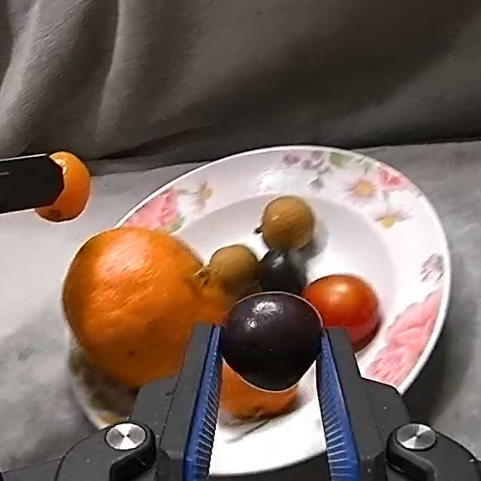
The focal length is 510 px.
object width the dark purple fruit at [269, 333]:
0.9 inches
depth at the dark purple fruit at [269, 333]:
4.4 inches
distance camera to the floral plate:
9.2 inches
